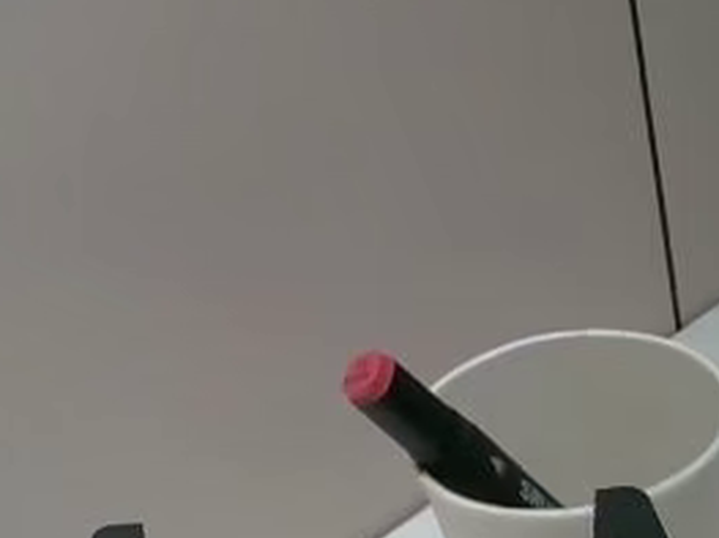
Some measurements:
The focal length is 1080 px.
The spot at pixel (660, 307) is how far from the spot at pixel (684, 320) in mm?

Around 21 mm.

What is the depth value of the spot at pixel (684, 320) in mm?

Around 549 mm.

Going by depth from the camera, is the spot at pixel (690, 50) the nearer one relative to the spot at pixel (56, 512)?

No.

